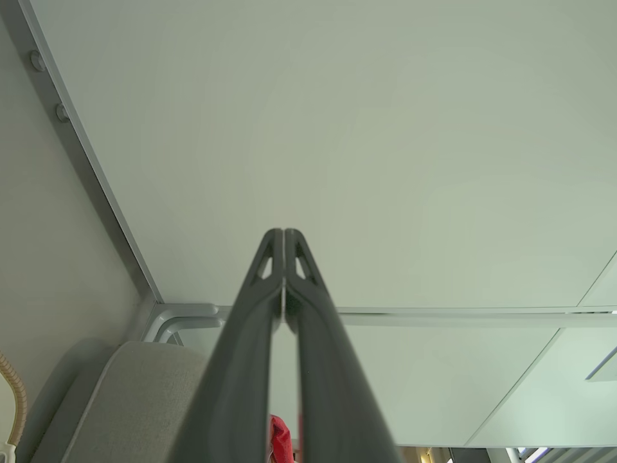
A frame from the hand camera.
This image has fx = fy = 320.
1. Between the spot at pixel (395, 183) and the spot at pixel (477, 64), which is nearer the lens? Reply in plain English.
Looking at the spot at pixel (477, 64) and the spot at pixel (395, 183), the camera sits closer to the spot at pixel (477, 64).
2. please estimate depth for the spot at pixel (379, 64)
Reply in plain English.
From the viewpoint of this photo, the spot at pixel (379, 64) is 49.0 cm away.
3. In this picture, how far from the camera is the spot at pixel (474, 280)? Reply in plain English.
The distance between the lens and the spot at pixel (474, 280) is 77.8 cm.
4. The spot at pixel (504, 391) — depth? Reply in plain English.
Seen from the camera, the spot at pixel (504, 391) lies at a depth of 107.0 cm.
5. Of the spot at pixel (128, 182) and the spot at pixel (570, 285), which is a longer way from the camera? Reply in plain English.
Looking at the spot at pixel (128, 182) and the spot at pixel (570, 285), the one further back is the spot at pixel (570, 285).
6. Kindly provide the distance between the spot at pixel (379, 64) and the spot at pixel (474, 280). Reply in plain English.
Measured in 3D, the distance from the spot at pixel (379, 64) to the spot at pixel (474, 280) is 54.9 cm.
